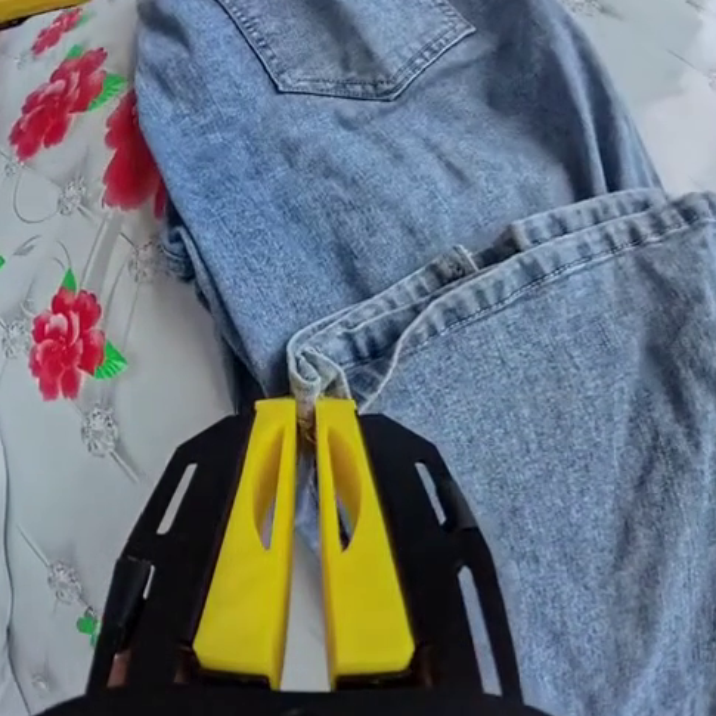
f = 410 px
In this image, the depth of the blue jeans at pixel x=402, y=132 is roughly 0.18m.
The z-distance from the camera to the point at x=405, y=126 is 0.18m.
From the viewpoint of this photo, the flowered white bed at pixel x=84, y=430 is 0.20m away.
